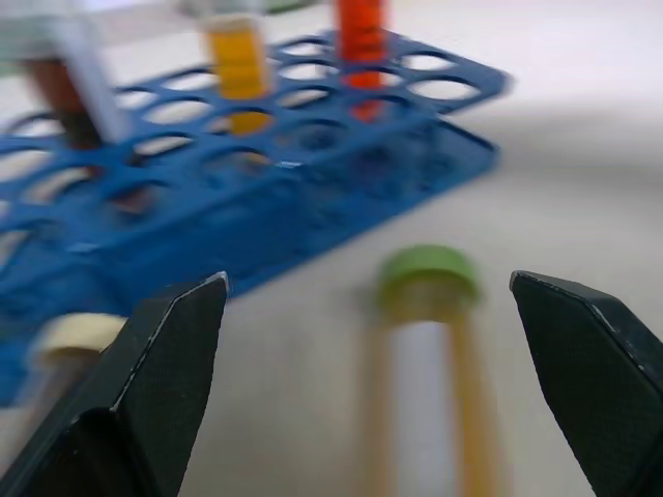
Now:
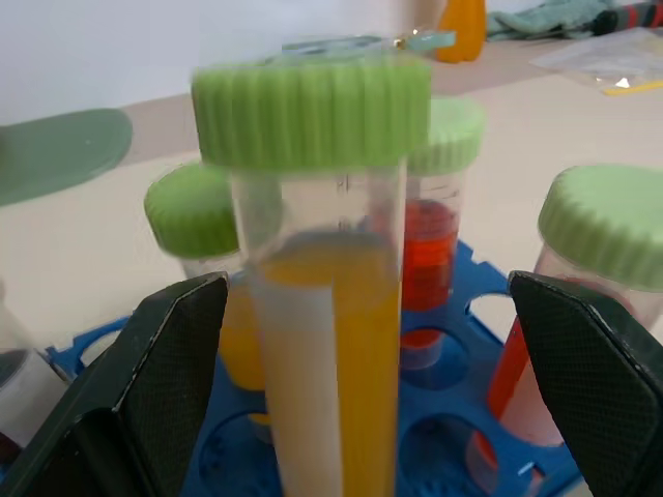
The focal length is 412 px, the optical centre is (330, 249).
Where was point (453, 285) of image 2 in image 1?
[395, 49]
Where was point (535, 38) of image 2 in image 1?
out of view
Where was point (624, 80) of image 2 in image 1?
out of view
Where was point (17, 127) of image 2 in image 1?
out of view
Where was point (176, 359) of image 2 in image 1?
on the gripper
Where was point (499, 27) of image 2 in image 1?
out of view
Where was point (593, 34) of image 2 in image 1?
out of view
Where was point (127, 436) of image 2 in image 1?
on the gripper
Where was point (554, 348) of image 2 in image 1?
on the gripper
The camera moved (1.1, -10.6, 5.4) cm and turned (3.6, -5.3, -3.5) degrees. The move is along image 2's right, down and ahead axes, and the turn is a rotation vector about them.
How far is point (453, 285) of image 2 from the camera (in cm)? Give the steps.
Match in image 1: (395, 49)
Lens distortion: small
Without the rotation = (395, 49) rotated by (-3.6, 5.3, 3.5) degrees = (444, 82)
Parallax in y = 82 - 285 = -203 px
Pixels from centre = 82 - 249 = -167 px
Depth = (focal length * move down - pixels from centre * move ahead) / parallax = (412 * (-10.6) - (-167) * 5.4) / (-203) = (-4367.2 - (-901.8)) / (-203) = -3465.4 / (-203) = 17.1 cm
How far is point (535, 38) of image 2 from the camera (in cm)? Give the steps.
Match in image 1: out of view, so can't triangulate
Depth by eye: about 58.3 cm
